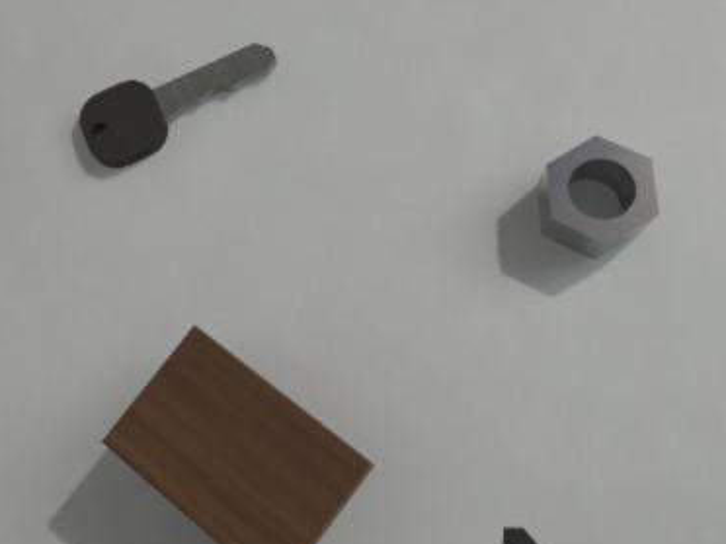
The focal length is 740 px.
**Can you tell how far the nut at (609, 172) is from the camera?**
about 15.1 cm

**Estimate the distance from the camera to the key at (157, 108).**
about 16.2 cm

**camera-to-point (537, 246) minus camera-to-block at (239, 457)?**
about 3.0 cm

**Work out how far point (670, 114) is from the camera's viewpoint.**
about 16.0 cm

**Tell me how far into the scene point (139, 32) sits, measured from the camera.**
about 17.2 cm

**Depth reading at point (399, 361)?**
about 14.8 cm

